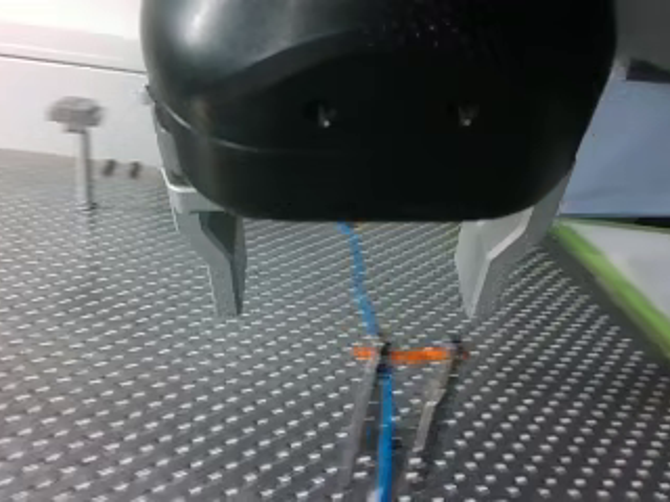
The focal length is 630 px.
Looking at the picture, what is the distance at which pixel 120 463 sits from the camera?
355 millimetres

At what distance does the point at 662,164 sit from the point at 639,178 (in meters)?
0.08

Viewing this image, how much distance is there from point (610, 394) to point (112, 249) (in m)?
0.45

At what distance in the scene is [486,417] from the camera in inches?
17.86

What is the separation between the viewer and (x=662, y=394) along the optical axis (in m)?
0.52

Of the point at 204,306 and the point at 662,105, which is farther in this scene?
the point at 662,105

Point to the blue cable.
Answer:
[359, 283]

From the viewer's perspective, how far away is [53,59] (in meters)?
1.19

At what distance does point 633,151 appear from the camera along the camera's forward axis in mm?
1091

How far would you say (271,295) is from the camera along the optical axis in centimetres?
55.7

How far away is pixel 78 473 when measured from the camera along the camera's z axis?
0.34 m

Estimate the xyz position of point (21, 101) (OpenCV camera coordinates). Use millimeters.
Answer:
(-587, -281, 1182)

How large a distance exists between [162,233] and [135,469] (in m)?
0.32

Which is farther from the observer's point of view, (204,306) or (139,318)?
(204,306)

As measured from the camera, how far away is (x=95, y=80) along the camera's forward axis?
1209 millimetres

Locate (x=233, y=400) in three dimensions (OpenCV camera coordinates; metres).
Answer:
(-0.068, 0.100, 0.421)

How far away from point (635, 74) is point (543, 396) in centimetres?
118.4

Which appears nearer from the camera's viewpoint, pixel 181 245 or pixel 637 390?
pixel 637 390

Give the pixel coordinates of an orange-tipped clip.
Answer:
[405,352]
